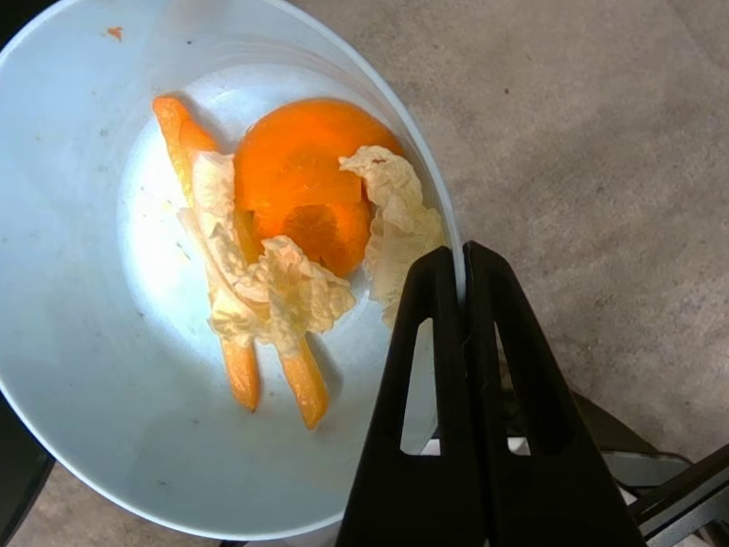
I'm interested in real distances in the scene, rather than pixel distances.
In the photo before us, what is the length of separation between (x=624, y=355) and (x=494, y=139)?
0.314m

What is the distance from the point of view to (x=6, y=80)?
0.146 meters

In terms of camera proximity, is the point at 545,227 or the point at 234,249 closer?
the point at 234,249

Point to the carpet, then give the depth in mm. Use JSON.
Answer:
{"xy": [632, 184], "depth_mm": 683}

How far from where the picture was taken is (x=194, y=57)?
15.3cm

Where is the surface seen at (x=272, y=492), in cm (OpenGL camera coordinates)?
(-2.3, -5.6, -15.3)

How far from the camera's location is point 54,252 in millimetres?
172

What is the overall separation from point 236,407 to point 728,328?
71.3 centimetres

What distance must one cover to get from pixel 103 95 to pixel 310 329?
79 millimetres

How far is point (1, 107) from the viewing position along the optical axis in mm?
150

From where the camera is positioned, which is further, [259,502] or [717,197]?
[717,197]

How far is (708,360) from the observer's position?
0.713m

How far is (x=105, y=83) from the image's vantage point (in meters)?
0.155

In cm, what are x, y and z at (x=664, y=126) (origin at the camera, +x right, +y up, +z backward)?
(34.0, 16.7, -66.3)

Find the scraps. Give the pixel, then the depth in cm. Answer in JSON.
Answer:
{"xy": [287, 230], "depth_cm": 15.3}

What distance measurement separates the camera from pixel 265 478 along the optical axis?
0.157m

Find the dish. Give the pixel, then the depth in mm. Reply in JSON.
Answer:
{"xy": [63, 278], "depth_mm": 174}

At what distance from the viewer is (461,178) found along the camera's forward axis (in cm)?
71.9

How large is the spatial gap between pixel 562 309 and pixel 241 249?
0.642m
